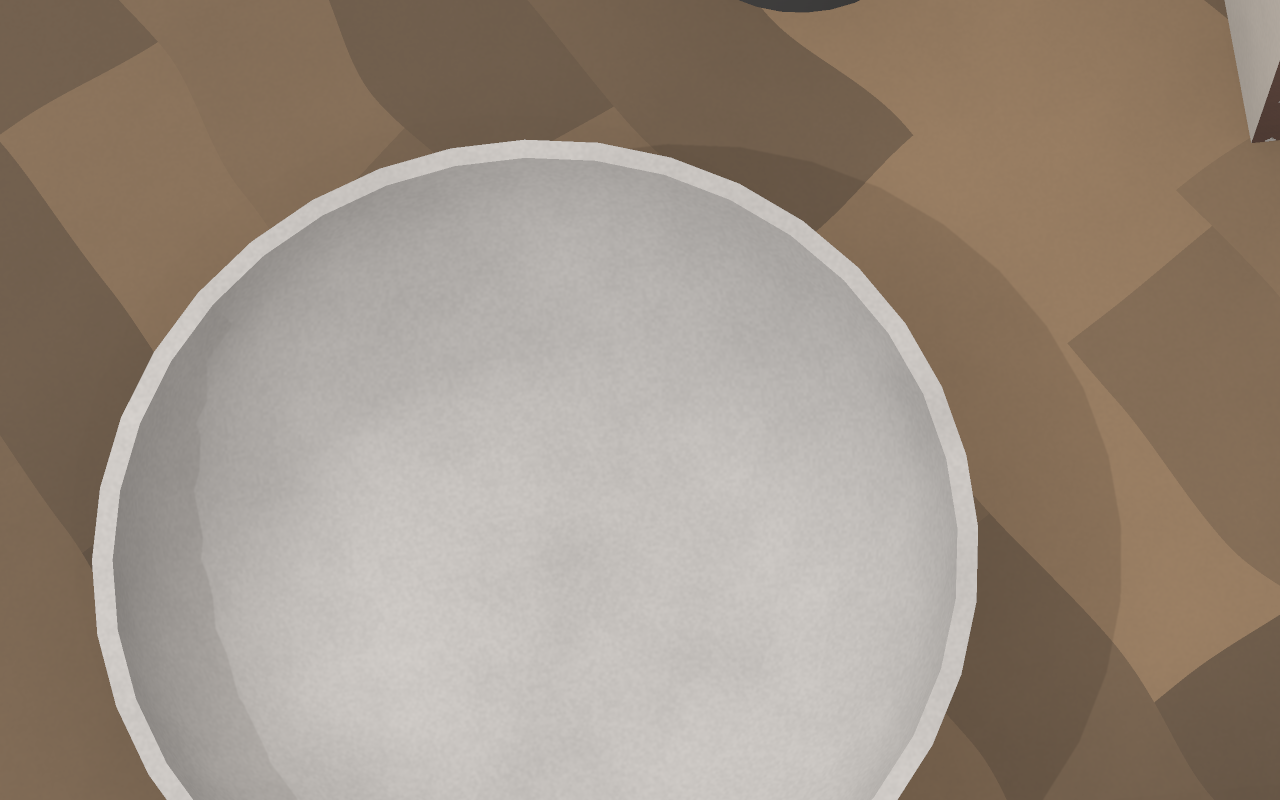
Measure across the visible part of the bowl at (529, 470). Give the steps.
Actual span ≈ 12.6 cm
Edge pixels: (105, 470), (968, 470)
Apparent span = 968 - 105 = 863 px
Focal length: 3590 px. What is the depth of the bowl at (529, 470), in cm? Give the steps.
Distance = focal length · actual span / apparent span = 3590 · 12.6 / 863 = 52.4 cm
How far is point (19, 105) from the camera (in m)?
0.58
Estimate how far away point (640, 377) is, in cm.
55.9
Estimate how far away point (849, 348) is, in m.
0.54
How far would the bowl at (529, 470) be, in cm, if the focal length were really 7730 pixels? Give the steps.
Distance = focal length · actual span / apparent span = 7730 · 12.6 / 863 = 112.9 cm
